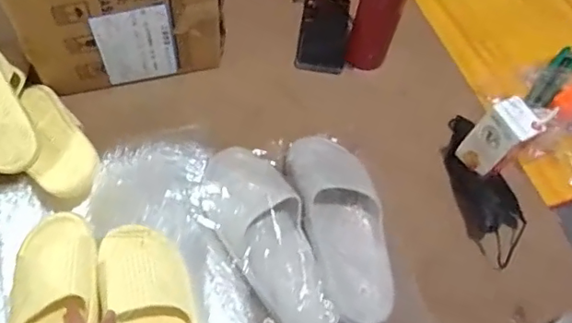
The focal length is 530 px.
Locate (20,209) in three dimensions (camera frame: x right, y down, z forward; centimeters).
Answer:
(-35.4, 6.4, 67.5)

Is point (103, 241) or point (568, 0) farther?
point (568, 0)

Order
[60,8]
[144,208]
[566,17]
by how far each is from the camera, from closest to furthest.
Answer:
1. [60,8]
2. [144,208]
3. [566,17]

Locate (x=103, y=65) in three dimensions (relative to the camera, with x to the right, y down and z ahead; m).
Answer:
(-0.272, -0.143, 0.754)

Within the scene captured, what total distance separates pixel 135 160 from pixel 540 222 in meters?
0.531

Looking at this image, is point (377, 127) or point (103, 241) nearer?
point (103, 241)

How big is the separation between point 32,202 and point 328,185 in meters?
0.390

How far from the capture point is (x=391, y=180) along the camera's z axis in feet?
2.507

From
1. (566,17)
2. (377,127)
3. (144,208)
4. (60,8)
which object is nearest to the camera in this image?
(60,8)

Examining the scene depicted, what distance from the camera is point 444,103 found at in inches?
32.15

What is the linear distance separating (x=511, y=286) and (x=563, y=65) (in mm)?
356

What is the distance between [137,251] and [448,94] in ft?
1.645

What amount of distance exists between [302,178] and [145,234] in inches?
8.52

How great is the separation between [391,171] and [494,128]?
0.142m

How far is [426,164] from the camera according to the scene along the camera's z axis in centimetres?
77.1

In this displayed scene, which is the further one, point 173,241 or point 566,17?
point 566,17

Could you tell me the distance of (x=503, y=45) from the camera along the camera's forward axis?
0.887m

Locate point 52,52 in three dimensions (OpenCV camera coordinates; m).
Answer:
(-0.328, -0.152, 0.697)

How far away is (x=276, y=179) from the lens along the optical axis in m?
0.705

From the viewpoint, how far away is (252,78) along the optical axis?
83.8 cm

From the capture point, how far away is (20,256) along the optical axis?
2.096 ft

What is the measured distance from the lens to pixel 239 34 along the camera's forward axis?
2.830 feet

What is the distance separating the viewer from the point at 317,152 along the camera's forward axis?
2.407ft
